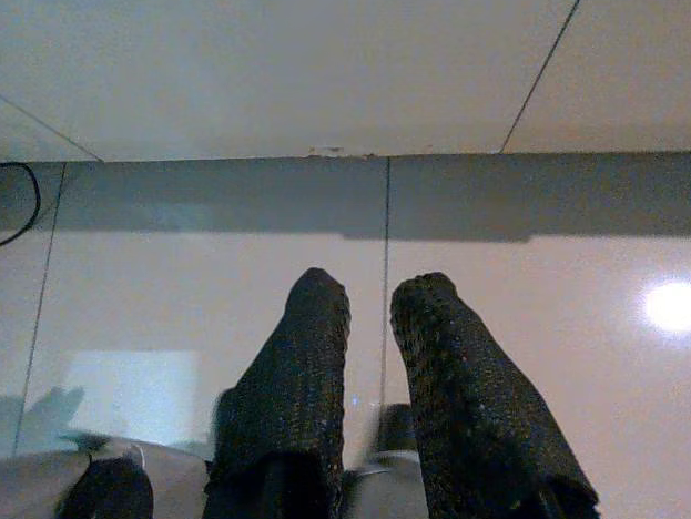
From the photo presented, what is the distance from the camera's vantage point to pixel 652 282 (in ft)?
2.07

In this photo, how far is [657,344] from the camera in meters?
0.61

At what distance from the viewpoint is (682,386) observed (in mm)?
601

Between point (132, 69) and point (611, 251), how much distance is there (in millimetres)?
661

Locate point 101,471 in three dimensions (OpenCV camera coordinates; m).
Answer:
(-0.175, 0.152, 0.319)

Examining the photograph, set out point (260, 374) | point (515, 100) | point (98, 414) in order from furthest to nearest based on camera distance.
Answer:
point (98, 414) → point (515, 100) → point (260, 374)

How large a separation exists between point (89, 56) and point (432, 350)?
0.50 metres

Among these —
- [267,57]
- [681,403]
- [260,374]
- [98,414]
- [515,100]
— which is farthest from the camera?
[98,414]

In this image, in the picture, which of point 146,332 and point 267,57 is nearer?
point 267,57

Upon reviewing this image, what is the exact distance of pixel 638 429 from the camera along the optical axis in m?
0.59

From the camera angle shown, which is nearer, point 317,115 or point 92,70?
point 92,70

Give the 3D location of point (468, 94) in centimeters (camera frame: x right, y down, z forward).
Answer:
(13.5, -18.0, 48.6)

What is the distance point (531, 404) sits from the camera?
0.06m

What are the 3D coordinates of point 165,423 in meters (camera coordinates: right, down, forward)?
(-0.268, 0.244, 0.664)

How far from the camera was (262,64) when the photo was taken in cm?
44.2

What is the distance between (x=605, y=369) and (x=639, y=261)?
16.5cm

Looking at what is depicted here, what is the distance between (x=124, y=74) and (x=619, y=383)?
0.72 m

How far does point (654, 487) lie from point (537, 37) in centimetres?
57.5

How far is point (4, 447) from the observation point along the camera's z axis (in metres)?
0.69

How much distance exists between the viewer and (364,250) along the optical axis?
677 millimetres

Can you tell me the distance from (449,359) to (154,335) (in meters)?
0.71

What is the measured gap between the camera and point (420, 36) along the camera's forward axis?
39.8 centimetres

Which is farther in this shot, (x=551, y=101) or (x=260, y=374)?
(x=551, y=101)
